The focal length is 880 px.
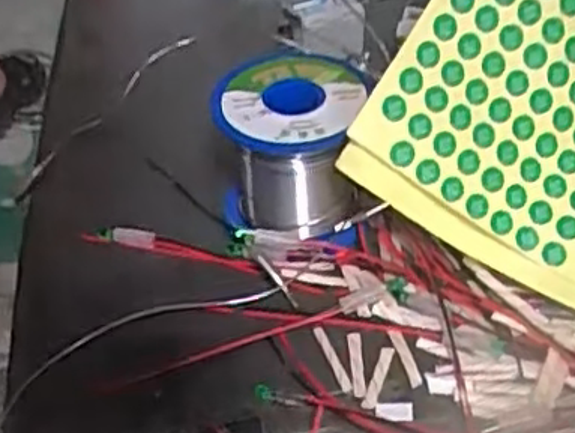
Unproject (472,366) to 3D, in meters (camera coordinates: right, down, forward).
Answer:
(0.070, 0.057, 0.334)

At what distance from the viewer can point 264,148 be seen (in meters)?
0.36

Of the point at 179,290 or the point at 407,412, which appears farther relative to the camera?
the point at 179,290

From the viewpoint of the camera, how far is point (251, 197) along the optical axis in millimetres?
393

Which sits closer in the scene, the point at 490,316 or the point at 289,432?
the point at 289,432

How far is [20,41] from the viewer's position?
2.49 metres

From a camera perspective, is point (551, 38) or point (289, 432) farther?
point (551, 38)

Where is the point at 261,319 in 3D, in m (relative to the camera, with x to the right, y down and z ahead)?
(-0.010, 0.042, 0.359)

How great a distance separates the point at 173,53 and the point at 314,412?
0.19m

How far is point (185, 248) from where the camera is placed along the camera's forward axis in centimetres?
39.1

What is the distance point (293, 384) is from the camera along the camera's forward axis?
1.096ft

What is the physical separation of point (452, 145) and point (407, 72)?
3.3cm

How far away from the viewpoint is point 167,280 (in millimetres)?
370

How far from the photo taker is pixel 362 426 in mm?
318

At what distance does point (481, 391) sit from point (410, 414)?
0.091ft

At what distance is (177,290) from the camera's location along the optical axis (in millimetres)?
365

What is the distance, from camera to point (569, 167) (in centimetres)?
35.6

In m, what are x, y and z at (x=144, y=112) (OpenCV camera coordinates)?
(-0.069, -0.050, 0.430)

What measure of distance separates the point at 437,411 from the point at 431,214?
2.97 inches

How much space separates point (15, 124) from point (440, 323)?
1.75m

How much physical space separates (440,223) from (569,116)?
2.68 inches
